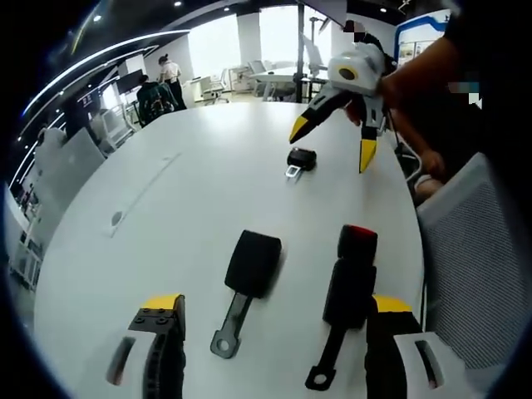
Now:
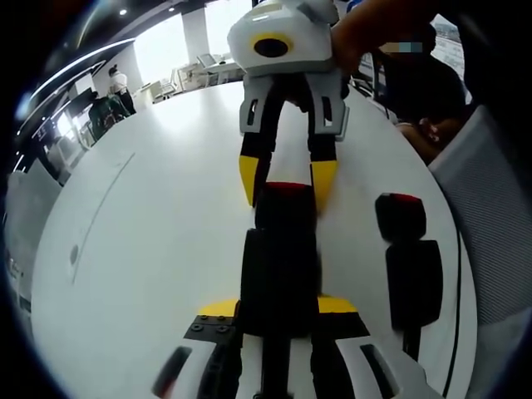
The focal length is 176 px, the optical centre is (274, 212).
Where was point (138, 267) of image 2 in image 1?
[173, 235]
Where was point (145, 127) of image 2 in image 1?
[196, 128]
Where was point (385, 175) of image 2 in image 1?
[366, 211]
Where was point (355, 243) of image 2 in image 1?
[317, 253]
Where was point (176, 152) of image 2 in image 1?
[215, 161]
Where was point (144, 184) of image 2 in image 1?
[187, 180]
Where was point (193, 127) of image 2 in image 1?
[232, 142]
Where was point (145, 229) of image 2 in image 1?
[183, 212]
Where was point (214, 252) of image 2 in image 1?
[226, 236]
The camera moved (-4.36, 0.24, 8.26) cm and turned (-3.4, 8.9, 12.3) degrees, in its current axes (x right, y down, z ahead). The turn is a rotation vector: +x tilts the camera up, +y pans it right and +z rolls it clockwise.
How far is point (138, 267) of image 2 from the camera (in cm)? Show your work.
Same point in image 1: (173, 235)
Lens distortion: too large to triangulate
Estimated depth ~ 13.7 cm
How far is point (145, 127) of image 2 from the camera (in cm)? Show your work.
Same point in image 1: (196, 128)
Lens distortion: too large to triangulate
Estimated depth ~ 34.9 cm
